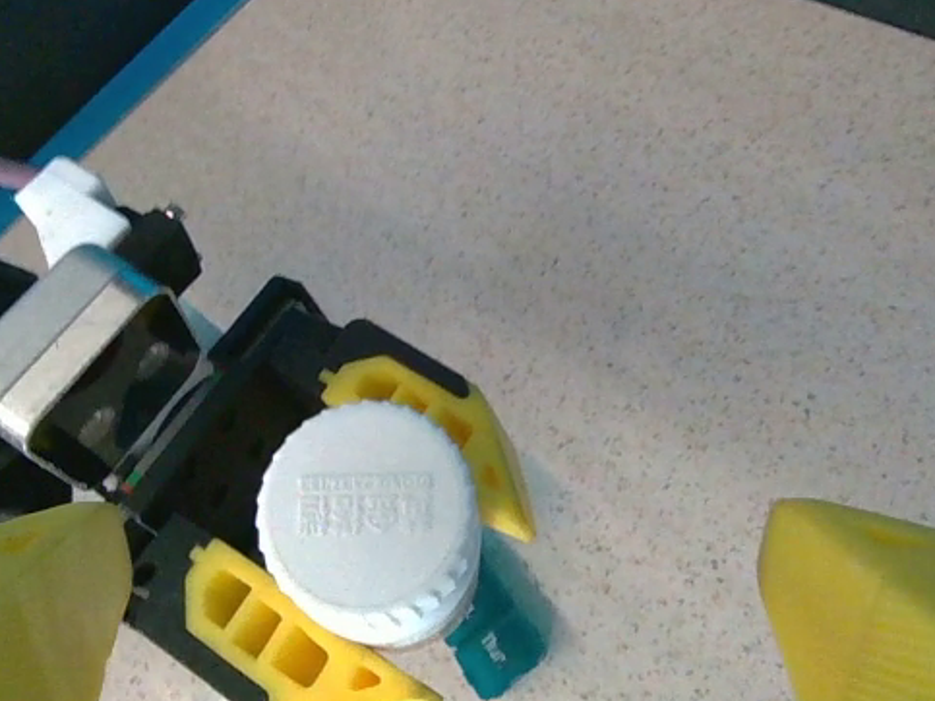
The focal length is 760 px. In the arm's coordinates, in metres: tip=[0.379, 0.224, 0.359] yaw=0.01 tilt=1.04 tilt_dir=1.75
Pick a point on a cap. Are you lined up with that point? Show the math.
Cap: pixel (370, 529)
Spot straight below the gripper: (635, 676)
Gap right in the picture ≈ -0.024 m
Gap up in the picture ≈ 0.010 m
Picture right, in the arm's axes = (cos(yaw), sin(yaw)) = (cos(0.01), sin(0.01)) = (1.000, 0.010)
Picture up, in the arm's axes = (-sin(yaw), cos(yaw)) = (-0.010, 1.000)
Move = gap right * picture right + gap up * picture up = -0.024 * (1.000, 0.010) + 0.010 * (-0.010, 1.000) = (-0.024, 0.010) m
Target = tip + move = (0.379, 0.224) + (-0.024, 0.010) = (0.355, 0.234) m
Distance to move = sqrt((-0.024)^2 + 0.010^2) = 0.026 m
Lined up (within 0.02 m)? 0.026 >= 0.02, so no
